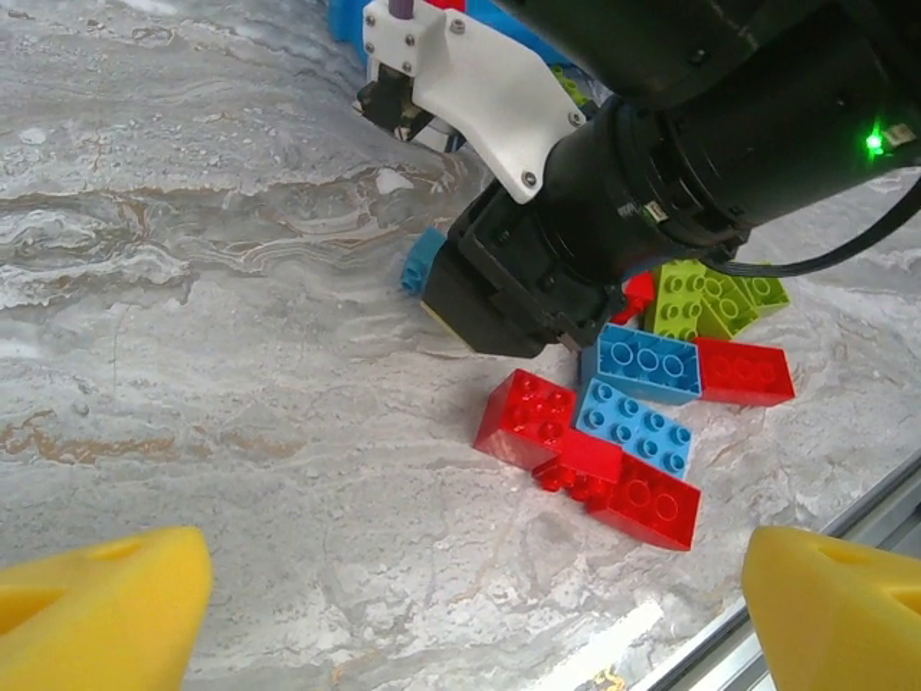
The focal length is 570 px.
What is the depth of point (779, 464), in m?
0.335
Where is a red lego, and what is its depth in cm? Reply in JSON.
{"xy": [740, 373], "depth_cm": 32.4}
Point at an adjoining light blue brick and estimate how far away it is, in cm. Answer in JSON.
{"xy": [654, 367], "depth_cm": 30.8}
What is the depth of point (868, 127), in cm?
12.7
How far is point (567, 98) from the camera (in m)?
0.217
